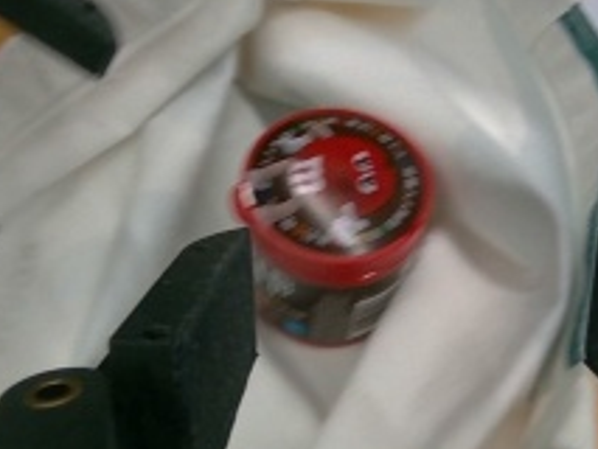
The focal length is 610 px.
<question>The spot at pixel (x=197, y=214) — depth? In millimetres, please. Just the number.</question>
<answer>273</answer>
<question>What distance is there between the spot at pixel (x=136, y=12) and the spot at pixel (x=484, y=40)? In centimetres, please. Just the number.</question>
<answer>14</answer>
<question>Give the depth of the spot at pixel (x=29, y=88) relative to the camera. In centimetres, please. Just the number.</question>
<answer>23</answer>
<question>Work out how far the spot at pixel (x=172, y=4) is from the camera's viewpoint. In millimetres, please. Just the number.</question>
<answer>256</answer>
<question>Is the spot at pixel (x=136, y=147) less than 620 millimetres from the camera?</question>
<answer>Yes</answer>
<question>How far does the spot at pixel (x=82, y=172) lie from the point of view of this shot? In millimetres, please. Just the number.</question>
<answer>256</answer>
